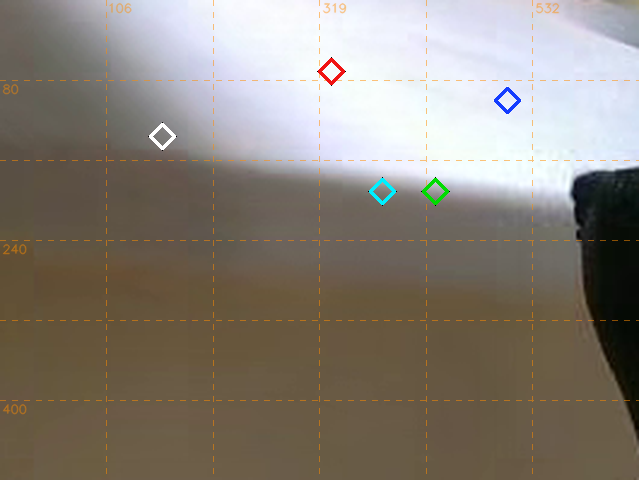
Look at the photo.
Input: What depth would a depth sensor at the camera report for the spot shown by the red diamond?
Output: 13 in
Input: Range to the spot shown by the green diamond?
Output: 11 in
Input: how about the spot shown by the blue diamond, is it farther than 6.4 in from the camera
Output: yes
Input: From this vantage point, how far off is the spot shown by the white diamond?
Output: 10 in
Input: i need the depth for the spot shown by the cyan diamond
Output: 11 in
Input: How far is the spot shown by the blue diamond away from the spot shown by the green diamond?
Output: 3 in
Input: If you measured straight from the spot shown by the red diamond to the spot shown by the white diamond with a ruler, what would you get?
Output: 3 in
